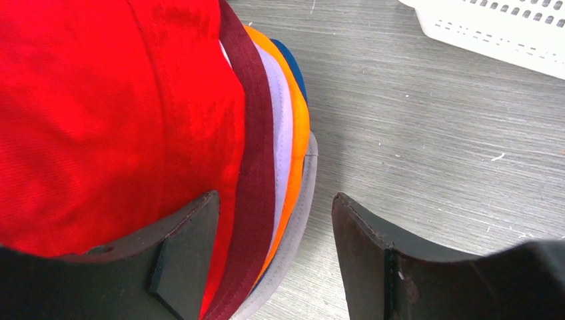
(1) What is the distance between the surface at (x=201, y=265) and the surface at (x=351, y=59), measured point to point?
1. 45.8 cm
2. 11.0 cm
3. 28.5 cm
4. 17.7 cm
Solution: 3. 28.5 cm
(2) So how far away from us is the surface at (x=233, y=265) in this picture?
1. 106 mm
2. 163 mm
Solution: 2. 163 mm
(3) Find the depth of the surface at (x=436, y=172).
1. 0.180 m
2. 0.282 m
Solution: 2. 0.282 m
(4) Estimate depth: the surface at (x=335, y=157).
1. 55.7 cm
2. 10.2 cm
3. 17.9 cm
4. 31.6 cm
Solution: 4. 31.6 cm
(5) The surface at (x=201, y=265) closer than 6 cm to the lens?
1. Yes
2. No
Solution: 2. No
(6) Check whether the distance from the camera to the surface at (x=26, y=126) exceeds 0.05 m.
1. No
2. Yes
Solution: 2. Yes
